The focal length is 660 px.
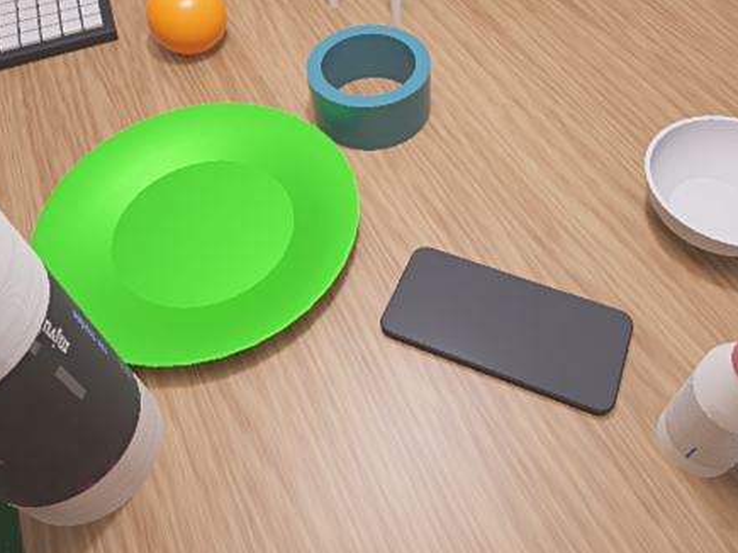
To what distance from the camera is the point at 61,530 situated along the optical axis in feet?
1.28

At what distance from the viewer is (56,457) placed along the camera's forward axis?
1.056ft

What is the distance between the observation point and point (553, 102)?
1.776ft

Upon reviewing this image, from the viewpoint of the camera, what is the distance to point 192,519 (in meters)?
0.39

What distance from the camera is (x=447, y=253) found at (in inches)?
18.04

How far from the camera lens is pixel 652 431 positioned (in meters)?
0.39

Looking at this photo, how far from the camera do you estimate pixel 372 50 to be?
0.55 metres

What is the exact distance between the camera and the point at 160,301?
0.46m
